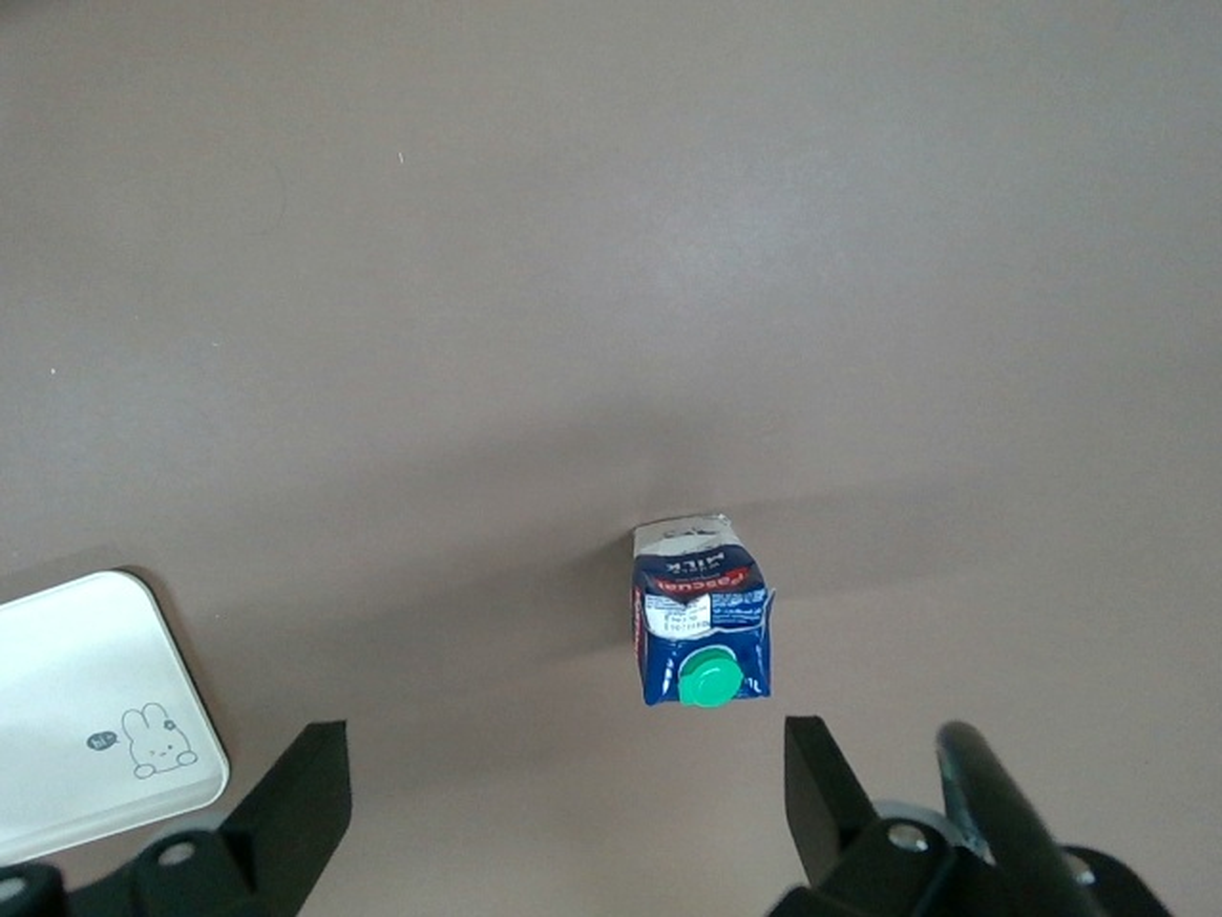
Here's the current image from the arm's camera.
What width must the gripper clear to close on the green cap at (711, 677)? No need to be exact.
roughly 3 cm
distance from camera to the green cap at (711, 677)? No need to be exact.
39 cm or so.
